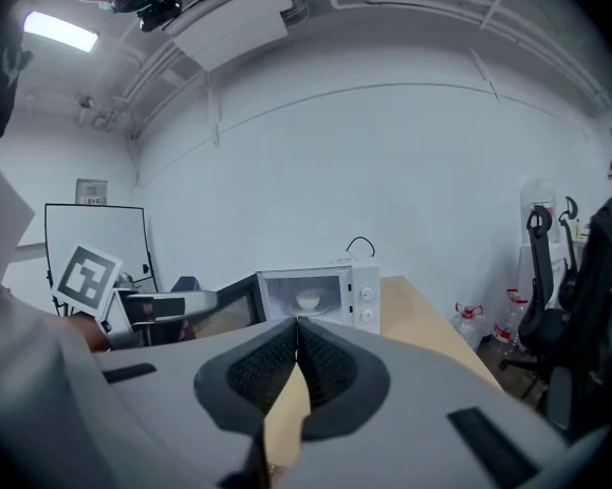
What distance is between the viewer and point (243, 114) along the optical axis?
102.7cm

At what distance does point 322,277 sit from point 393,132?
1008mm

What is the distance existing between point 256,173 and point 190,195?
73.5 cm

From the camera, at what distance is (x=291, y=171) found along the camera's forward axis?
1014 mm

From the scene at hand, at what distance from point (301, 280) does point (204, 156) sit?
1.398 m

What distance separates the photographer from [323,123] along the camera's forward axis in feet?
3.005

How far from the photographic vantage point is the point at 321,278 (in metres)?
0.580

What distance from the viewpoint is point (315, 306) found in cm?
62.0

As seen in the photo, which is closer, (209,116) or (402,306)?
(402,306)

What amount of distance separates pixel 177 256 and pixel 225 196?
904 millimetres

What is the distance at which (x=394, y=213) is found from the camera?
0.908 m

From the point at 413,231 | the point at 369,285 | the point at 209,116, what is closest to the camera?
the point at 369,285

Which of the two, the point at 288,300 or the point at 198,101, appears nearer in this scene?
the point at 288,300

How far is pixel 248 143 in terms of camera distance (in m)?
1.051

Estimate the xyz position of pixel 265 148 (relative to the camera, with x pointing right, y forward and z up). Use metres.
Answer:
(-0.289, 1.028, 0.700)

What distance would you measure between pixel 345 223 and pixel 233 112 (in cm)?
132.7

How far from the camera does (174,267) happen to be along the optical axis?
142.8cm

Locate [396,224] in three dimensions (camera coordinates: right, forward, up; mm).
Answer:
(563, 914, 120)

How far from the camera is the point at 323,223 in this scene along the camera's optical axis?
101.6cm

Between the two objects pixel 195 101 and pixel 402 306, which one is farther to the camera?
pixel 195 101

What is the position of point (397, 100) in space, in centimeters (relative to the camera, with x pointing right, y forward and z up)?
(64.3, 77.4, 97.1)

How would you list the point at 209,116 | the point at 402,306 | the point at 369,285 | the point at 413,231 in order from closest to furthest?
the point at 369,285 < the point at 402,306 < the point at 413,231 < the point at 209,116

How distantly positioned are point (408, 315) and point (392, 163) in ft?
2.808
